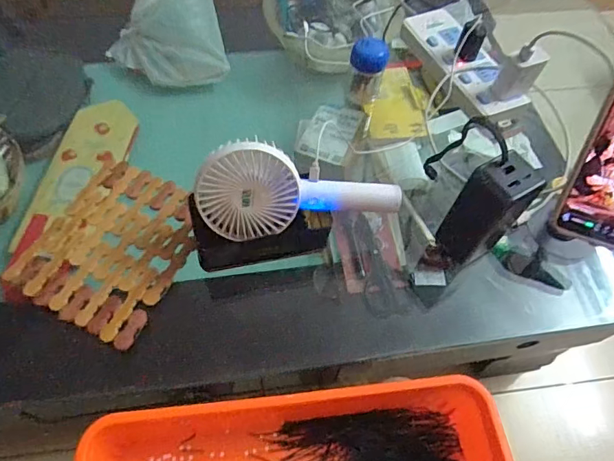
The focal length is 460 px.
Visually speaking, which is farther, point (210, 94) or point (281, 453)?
point (210, 94)

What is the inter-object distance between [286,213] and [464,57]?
0.41 metres

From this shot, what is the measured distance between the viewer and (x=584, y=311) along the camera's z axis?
2.107ft

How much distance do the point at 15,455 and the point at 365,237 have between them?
0.65m

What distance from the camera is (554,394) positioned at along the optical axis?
1246 mm

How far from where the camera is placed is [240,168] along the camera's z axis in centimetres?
43.7

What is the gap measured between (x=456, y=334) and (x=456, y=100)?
0.35 m

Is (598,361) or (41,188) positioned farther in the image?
(598,361)

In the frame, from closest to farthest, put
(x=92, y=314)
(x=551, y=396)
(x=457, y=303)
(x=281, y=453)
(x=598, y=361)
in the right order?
(x=281, y=453) → (x=92, y=314) → (x=457, y=303) → (x=598, y=361) → (x=551, y=396)

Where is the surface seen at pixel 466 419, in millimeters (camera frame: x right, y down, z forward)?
(130, 155, 388)

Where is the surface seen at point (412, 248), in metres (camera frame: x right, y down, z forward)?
(0.162, 0.027, 0.728)

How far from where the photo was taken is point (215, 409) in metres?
0.41

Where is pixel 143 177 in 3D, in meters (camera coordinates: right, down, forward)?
(-0.203, -0.066, 0.565)

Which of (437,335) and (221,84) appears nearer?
(437,335)

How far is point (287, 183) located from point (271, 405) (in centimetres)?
20.5

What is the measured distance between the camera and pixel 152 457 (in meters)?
0.38

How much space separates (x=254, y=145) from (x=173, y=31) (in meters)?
0.58

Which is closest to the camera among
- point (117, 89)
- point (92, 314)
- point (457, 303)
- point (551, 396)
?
point (92, 314)

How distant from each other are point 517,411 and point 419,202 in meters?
0.85

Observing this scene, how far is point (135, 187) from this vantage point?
0.56 meters

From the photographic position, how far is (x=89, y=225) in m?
0.53

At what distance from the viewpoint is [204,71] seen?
35.39 inches

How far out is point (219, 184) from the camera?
0.44 m
